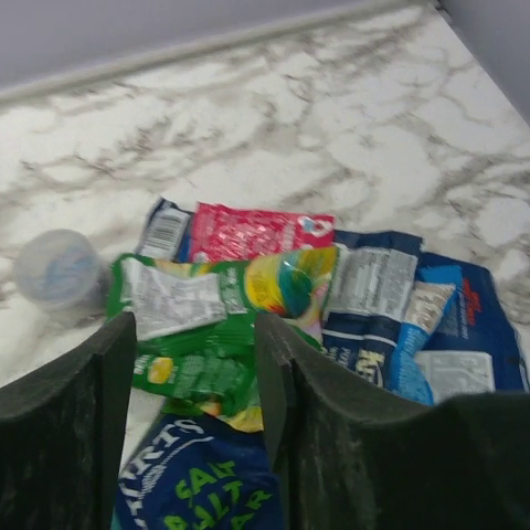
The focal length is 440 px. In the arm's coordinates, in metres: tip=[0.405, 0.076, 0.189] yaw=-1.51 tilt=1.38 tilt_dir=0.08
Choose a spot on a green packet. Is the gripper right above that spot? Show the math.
Green packet: at (191, 320)
Where the gripper would land: (223, 393)
Error right in the picture ≈ -0.018 m
Error up in the picture ≈ 0.042 m
Picture right, in the arm's axes = (cos(yaw), sin(yaw)) = (cos(-1.51), sin(-1.51)) = (0.061, -0.998)
Picture up, in the arm's axes = (-sin(yaw), cos(yaw)) = (0.998, 0.061)
Move = error right × picture right + error up × picture up = -0.018 × (0.061, -0.998) + 0.042 × (0.998, 0.061) = (0.041, 0.021) m
Goal = tip + move = (0.405, 0.076) + (0.041, 0.021) = (0.446, 0.097) m
Distance to move = √(0.041² + 0.021²) = 0.046 m
Lined up (within 0.02 m)? 0.046 ≥ 0.02, so no
